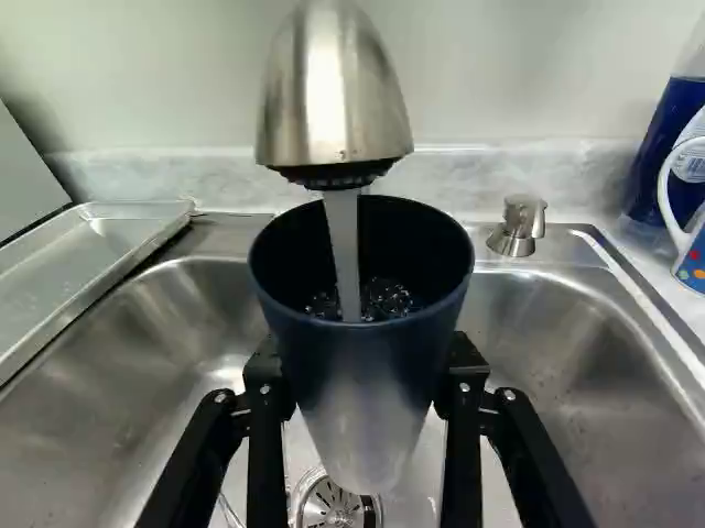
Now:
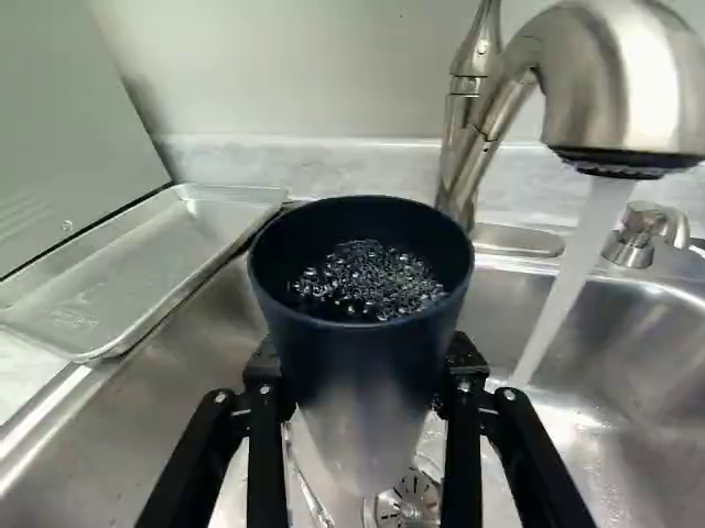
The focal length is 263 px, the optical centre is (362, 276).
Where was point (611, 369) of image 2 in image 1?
[514, 352]
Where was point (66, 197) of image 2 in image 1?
out of view
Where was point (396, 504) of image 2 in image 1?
[323, 512]
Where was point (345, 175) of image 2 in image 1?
[254, 184]
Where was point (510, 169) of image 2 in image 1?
[409, 170]
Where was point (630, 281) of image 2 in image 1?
[513, 269]
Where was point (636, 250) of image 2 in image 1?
[518, 240]
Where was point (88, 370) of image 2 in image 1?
out of view
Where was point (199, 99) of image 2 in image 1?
[92, 113]
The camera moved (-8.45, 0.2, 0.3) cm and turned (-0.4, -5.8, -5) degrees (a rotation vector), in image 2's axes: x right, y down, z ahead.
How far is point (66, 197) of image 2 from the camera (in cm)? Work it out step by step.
Match in image 1: out of view, so can't triangulate
Depth by eye: about 32.6 cm
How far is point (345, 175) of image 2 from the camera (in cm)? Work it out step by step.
Match in image 1: (254, 184)
Lens distortion: small
Corrected for the turn = (254, 184) rotated by (0.4, 5.8, 5) degrees = (292, 177)
Parallax in x = 292 - 345 = -53 px
Pixels from centre = 292 - 362 = -70 px
Depth = (focal length * move right - pixels from centre * move ahead) / parallax = (263 * (-8.45) - (-70) * 0.3) / (-53) = (-2222.35 - (-21)) / (-53) = -2201.35 / (-53) = 41.5 cm
